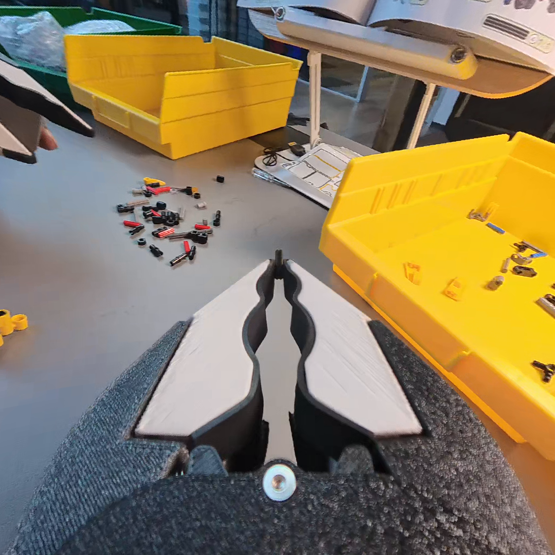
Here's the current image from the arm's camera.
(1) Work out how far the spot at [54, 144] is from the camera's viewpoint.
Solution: 26.3 cm.
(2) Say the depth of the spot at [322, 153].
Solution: 44.1 cm.
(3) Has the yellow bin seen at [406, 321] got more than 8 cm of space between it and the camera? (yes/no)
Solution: Yes.
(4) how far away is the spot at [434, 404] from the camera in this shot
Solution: 6.7 cm.
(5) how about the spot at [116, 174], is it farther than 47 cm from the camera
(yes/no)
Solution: No.
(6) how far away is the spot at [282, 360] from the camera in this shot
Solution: 20.7 cm.
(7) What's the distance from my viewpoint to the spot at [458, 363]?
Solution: 17.6 cm.
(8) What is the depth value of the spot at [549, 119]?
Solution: 167.4 cm.
